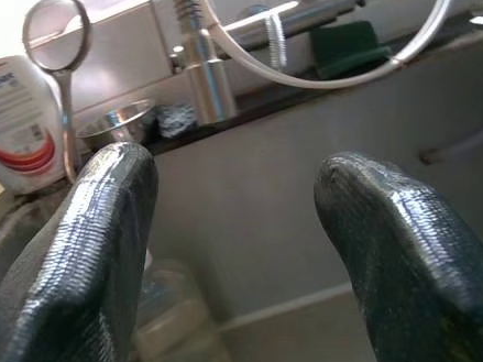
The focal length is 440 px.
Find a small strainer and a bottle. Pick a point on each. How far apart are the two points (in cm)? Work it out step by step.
Small strainer: at (56, 35), depth: about 44.4 cm
Bottle: at (176, 332), depth: about 41.2 cm
Offset across the image: about 31.3 cm
Depth offset = 44.4 - 41.2 = 3.2 cm
Straight-line distance = sqrt(offset across the image^2 + depth offset^2) = sqrt(31.3^2 + 3.2^2) = 31.5 cm
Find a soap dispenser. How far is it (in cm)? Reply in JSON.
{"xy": [3, 123], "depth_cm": 41.5}
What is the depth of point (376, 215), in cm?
7.5
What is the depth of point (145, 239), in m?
0.09
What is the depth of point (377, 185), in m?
0.08
